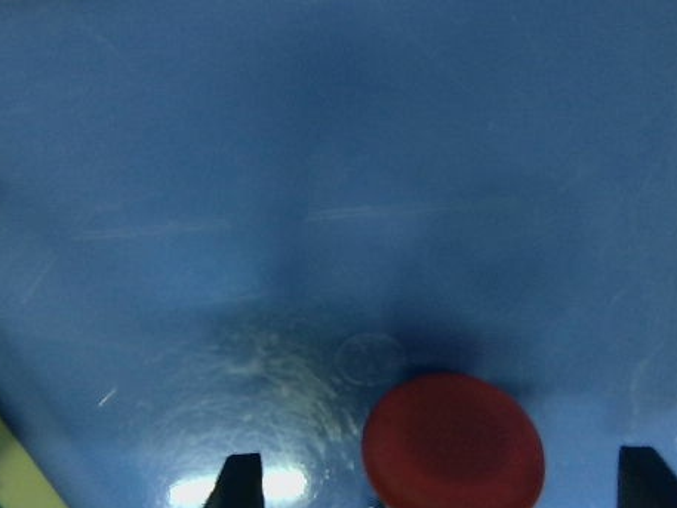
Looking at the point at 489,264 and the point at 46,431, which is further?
the point at 46,431

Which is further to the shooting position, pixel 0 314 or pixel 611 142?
pixel 0 314

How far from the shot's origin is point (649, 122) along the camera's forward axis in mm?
118

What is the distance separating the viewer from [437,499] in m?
0.141

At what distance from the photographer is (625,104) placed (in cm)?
11.6

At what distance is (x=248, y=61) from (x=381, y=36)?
0.023 metres

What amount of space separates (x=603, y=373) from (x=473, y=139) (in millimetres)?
67

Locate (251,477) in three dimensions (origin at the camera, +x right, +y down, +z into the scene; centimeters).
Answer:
(-1.7, 4.3, 13.4)

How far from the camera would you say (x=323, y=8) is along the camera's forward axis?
4.36 inches

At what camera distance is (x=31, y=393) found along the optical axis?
0.170m

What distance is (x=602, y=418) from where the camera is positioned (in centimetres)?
16.2

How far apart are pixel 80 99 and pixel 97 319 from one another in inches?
2.03

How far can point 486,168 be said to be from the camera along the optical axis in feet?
0.411

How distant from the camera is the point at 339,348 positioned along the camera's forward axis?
0.156 m

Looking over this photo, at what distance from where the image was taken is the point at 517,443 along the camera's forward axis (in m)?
0.147

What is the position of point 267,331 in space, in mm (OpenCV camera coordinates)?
(-15, 17, 152)

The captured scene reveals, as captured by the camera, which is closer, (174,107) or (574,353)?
(174,107)

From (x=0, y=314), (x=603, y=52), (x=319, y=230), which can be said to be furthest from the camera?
(x=0, y=314)

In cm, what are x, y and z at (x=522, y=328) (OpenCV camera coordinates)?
(4.0, 1.6, 14.6)

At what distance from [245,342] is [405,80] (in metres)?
0.070

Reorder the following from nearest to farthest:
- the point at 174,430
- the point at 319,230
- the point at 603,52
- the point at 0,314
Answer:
the point at 603,52, the point at 319,230, the point at 0,314, the point at 174,430

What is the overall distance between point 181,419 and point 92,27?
0.097 meters

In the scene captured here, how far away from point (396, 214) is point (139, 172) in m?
0.049
